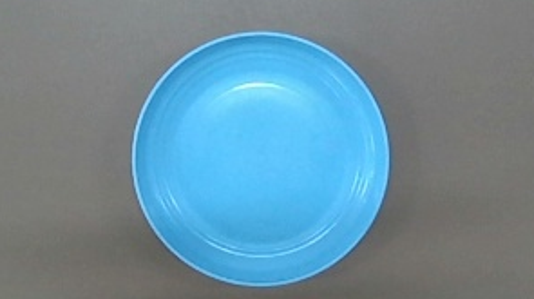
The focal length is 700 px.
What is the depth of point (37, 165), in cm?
56.2
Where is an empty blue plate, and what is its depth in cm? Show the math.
Pixel: (261, 162)
Edges: (133, 160), (390, 160)
Size in the image = 390 - 133 = 257 px
Real size ≈ 19.7 cm
Distance = focal length · real size / size in the image = 700 · 19.7 / 257 = 53.7 cm
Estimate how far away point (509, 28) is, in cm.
55.0
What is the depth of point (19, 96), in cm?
55.5
